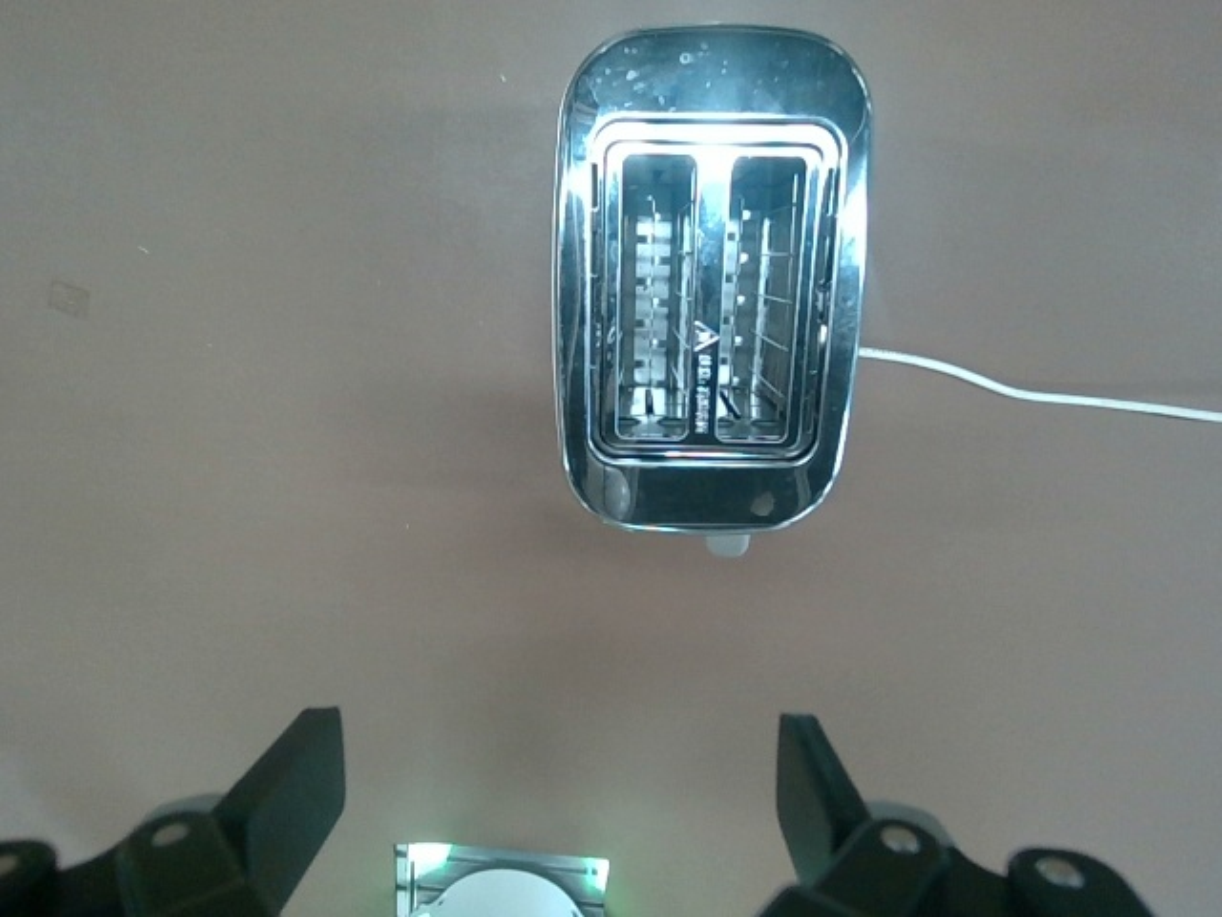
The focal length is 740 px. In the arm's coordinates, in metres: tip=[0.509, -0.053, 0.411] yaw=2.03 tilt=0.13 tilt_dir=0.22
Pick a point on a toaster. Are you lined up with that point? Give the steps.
Toaster: at (711, 277)
Where the gripper would land: (603, 471)
Error right in the picture ≈ 0.055 m
Error up in the picture ≈ 0.098 m
Picture right, in the arm's axes = (cos(yaw), sin(yaw)) = (cos(2.03), sin(2.03)) = (-0.443, 0.896)
Picture up, in the arm's axes = (-sin(yaw), cos(yaw)) = (-0.896, -0.443)
Move = error right · picture right + error up · picture up = 0.055 · (-0.443, 0.896) + 0.098 · (-0.896, -0.443) = (-0.112, 0.006) m
Goal = tip + move = (0.509, -0.053) + (-0.112, 0.006) = (0.397, -0.047) m
Length of the move = √((-0.112)² + 0.006²) = 0.112 m
Lined up (within 0.02 m)? 0.112 ≥ 0.02, so no
